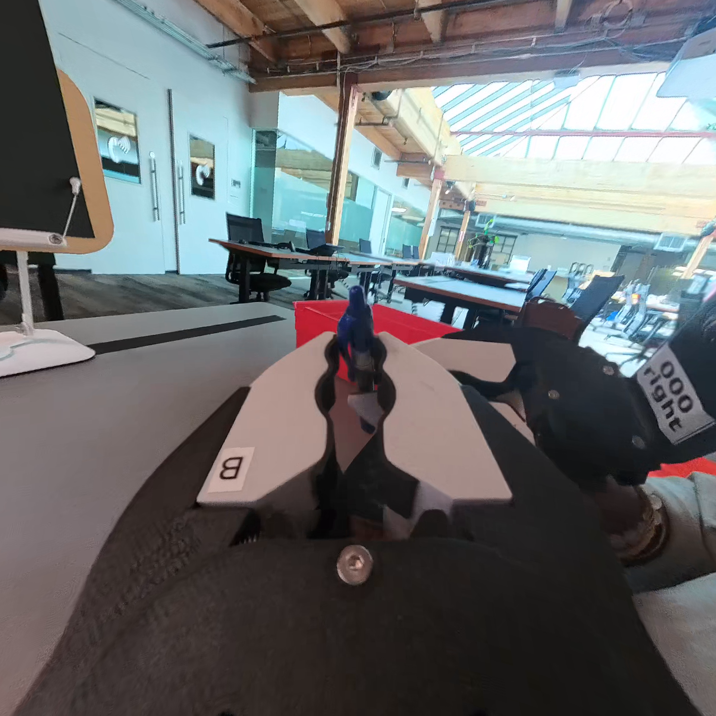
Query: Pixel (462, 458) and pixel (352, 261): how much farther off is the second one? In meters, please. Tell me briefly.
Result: 3.31 m more distance.
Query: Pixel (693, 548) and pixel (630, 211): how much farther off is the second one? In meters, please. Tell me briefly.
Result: 4.73 m more distance.
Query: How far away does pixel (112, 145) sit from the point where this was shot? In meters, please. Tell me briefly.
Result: Its depth is about 3.67 m.
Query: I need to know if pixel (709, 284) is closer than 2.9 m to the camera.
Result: no
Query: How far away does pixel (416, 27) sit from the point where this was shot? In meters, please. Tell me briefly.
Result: Roughly 3.55 m from the viewpoint.
